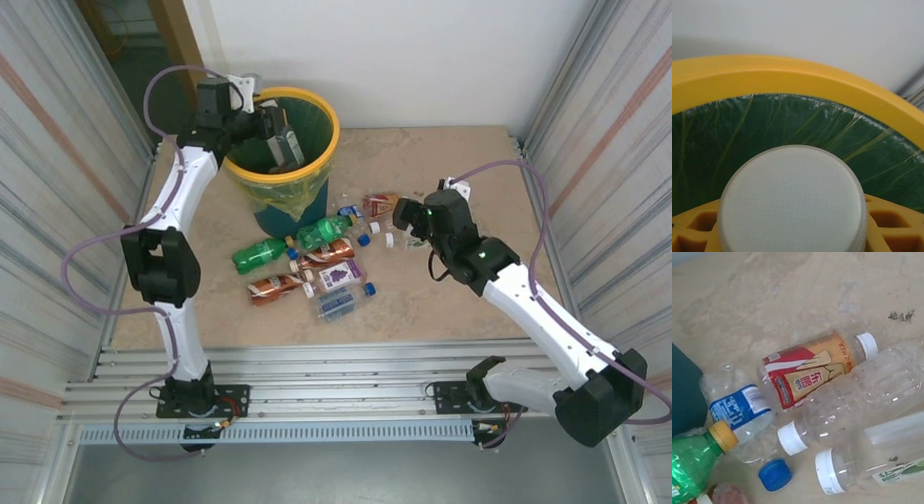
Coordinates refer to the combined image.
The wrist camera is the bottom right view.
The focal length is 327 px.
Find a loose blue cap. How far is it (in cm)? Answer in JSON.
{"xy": [774, 474], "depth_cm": 32.5}
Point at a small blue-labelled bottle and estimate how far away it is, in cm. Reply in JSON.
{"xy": [742, 405], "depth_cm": 35.9}
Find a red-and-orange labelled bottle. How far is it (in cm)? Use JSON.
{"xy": [813, 365], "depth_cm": 33.7}
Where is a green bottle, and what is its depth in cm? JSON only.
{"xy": [679, 467], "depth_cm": 28.9}
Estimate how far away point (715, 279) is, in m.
0.555
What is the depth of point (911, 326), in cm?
38.7
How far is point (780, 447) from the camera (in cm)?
35.5
